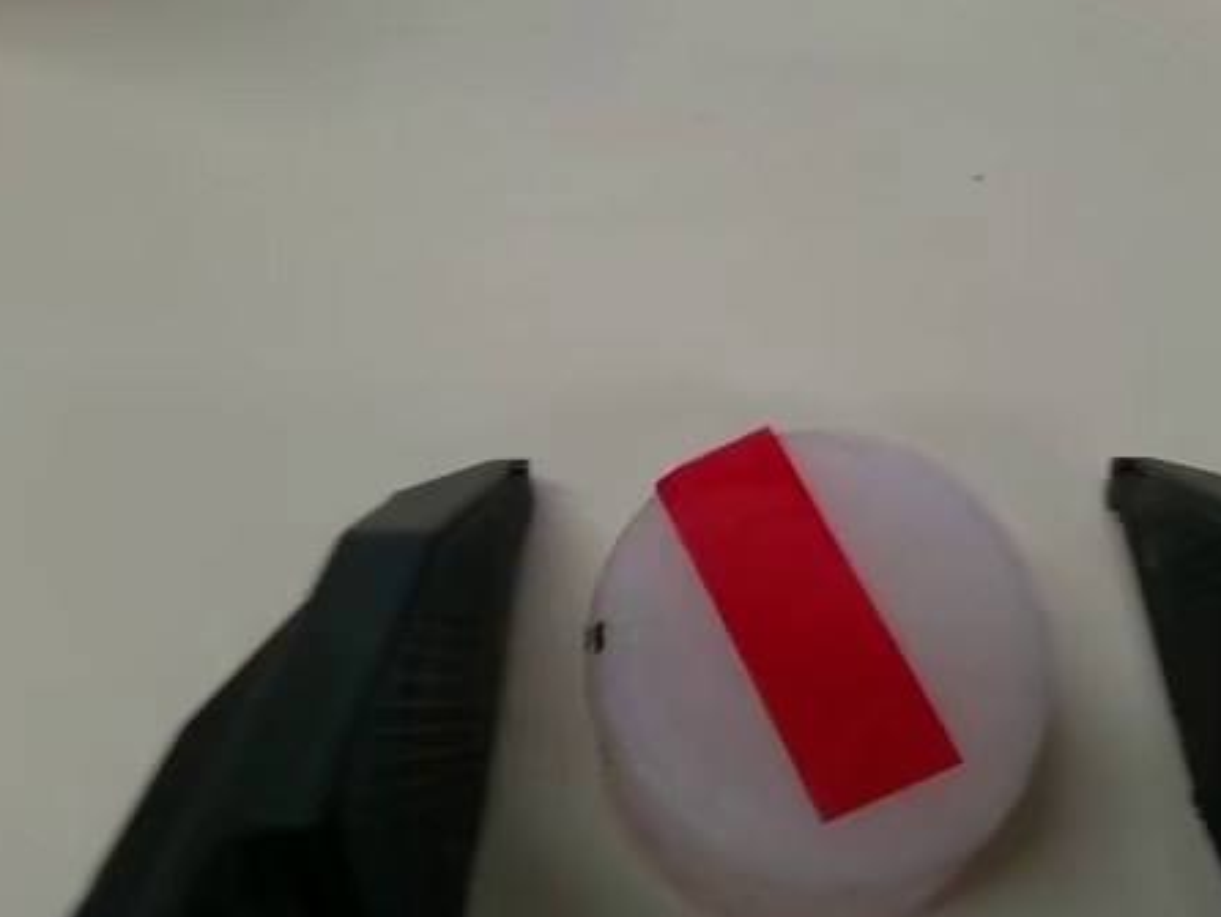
From the image, the width of the red-and-white cap is estimated at 4.0 centimeters.
The depth of the red-and-white cap is 8.2 centimeters.
